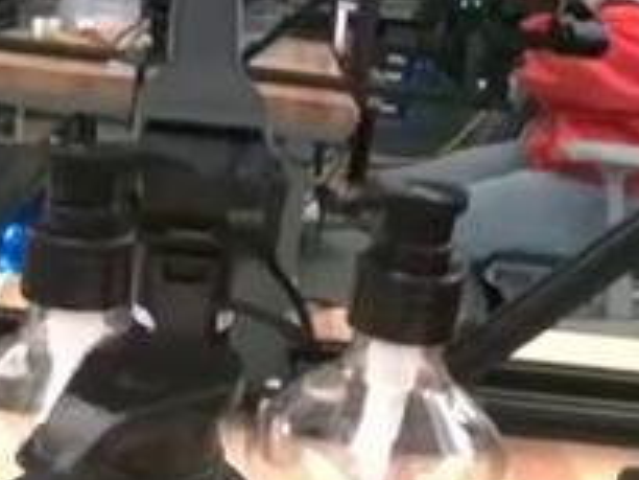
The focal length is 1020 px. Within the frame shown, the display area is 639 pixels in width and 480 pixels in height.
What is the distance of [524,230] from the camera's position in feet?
7.116

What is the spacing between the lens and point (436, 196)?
0.272 metres

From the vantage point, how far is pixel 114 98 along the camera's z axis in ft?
5.564

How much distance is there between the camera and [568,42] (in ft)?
5.719

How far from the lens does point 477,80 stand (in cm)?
191.6

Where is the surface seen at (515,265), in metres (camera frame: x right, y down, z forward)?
(0.411, 0.058, 2.189)

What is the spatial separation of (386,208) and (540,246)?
1938 mm

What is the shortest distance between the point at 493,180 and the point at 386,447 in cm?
196.5

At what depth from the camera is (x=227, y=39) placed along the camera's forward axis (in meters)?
0.557

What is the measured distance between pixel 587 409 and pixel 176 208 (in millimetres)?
260

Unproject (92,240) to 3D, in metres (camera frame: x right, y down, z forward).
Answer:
(-0.061, 0.000, 0.270)

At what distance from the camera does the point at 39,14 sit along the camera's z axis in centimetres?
207.0

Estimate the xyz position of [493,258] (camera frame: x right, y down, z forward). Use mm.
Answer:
(368, 45, 2205)

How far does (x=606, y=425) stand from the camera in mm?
580

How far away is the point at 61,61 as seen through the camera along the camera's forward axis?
68.58 inches
